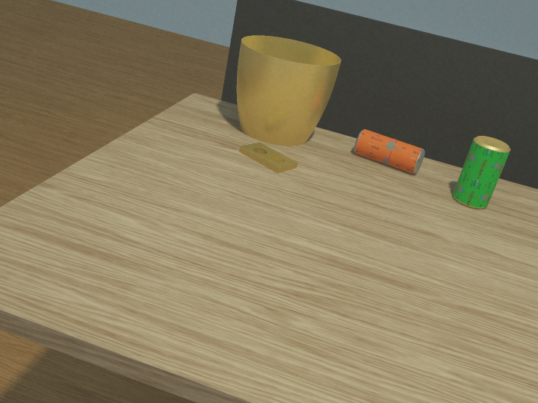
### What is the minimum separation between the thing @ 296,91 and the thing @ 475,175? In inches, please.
11.2in

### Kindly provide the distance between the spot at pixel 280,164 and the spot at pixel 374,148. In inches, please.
8.9in

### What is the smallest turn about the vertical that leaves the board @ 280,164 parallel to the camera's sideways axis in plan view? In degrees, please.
43 degrees

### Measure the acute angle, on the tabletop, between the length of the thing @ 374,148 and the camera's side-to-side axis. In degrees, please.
27 degrees

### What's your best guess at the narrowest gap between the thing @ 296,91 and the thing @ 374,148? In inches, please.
3.3in

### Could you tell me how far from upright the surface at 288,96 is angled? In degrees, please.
5 degrees

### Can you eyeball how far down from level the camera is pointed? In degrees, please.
27 degrees

